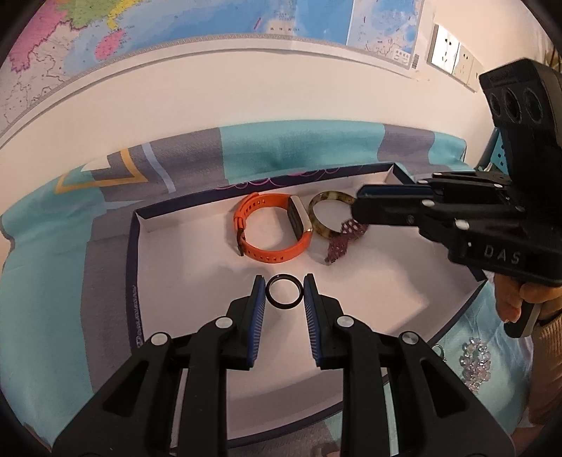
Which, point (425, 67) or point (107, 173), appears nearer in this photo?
point (107, 173)

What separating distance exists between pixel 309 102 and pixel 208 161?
149 millimetres

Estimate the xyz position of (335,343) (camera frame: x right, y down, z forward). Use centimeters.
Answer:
(1.9, 4.3, 7.0)

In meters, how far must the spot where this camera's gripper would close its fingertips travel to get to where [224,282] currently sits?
0.051

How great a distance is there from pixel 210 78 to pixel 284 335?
25.3 cm

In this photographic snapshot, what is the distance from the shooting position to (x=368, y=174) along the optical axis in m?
0.239

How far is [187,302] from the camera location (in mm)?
142

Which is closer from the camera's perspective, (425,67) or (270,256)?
(270,256)

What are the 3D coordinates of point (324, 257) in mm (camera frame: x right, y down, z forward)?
(35, 26, 180)

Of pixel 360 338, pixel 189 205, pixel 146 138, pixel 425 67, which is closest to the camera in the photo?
pixel 360 338

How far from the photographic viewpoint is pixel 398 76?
0.243 m

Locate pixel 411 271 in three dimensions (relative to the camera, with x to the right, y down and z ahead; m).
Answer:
(0.123, 0.043, 0.177)

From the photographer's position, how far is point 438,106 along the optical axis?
1.016 feet

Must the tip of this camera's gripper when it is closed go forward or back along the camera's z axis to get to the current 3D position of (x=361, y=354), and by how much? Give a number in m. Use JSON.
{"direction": "back", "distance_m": 0.071}

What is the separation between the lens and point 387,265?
0.180 meters

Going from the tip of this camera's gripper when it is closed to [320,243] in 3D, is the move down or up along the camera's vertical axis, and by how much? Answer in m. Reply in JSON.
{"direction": "up", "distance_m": 0.020}

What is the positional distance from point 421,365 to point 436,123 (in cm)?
49.5

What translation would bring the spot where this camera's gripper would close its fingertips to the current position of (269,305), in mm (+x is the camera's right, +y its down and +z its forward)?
(-9, 22, 19)

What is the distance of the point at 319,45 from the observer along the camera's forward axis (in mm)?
188

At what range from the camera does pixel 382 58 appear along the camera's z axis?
216 mm

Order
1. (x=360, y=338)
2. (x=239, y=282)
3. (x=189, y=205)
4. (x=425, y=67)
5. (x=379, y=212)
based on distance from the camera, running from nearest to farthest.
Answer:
(x=360, y=338)
(x=379, y=212)
(x=239, y=282)
(x=189, y=205)
(x=425, y=67)

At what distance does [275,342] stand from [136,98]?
10.57 inches

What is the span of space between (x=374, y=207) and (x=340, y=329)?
7.7 centimetres

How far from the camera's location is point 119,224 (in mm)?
175

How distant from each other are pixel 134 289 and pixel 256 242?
0.107m

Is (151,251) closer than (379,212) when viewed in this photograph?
No

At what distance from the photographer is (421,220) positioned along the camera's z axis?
99 millimetres
